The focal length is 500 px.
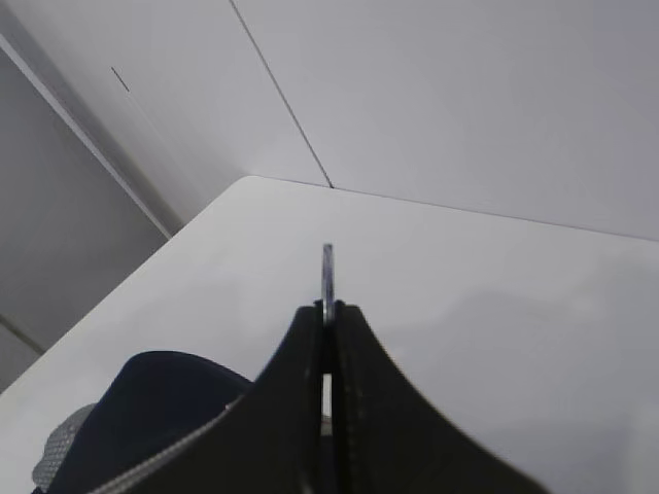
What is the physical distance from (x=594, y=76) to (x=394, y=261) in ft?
0.771

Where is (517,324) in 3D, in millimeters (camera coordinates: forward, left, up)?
(378, -138, -72)

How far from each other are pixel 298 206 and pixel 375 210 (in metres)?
0.126

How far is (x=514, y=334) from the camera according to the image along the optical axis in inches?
14.70

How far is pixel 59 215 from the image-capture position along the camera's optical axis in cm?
112.7

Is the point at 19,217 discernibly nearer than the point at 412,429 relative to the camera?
No

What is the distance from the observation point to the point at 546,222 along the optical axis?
44.6 cm

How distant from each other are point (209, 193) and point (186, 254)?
0.257 m

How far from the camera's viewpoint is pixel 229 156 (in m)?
0.763

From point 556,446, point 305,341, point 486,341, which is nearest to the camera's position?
point 305,341

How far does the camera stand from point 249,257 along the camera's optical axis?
0.615 meters

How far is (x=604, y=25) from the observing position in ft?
0.994

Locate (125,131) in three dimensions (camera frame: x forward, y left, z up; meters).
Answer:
(0.964, 0.392, 0.184)

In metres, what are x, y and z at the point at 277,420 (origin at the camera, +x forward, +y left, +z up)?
(0.072, 0.008, -0.027)

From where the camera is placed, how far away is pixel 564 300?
0.377 m

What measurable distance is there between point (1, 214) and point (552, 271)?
1.070 metres

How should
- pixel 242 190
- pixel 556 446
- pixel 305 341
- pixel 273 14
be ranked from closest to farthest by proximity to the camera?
pixel 305 341
pixel 556 446
pixel 273 14
pixel 242 190

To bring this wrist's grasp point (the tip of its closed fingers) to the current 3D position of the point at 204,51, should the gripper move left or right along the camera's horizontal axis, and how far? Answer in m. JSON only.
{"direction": "left", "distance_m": 0.150}

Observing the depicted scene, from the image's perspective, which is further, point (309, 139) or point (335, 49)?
point (309, 139)

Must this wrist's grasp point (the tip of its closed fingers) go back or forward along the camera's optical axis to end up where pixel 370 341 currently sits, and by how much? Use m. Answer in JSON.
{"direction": "back", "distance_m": 0.025}

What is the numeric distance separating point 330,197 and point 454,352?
30.2 centimetres

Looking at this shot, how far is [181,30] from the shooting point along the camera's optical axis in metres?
0.599

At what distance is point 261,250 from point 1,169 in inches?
28.89

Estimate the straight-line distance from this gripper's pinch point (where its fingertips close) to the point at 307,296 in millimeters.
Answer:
392

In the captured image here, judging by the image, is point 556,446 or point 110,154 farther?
point 110,154

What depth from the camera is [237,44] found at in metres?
0.551

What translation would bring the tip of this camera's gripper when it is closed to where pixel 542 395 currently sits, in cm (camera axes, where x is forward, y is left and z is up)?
(20.9, -13.7, -8.3)
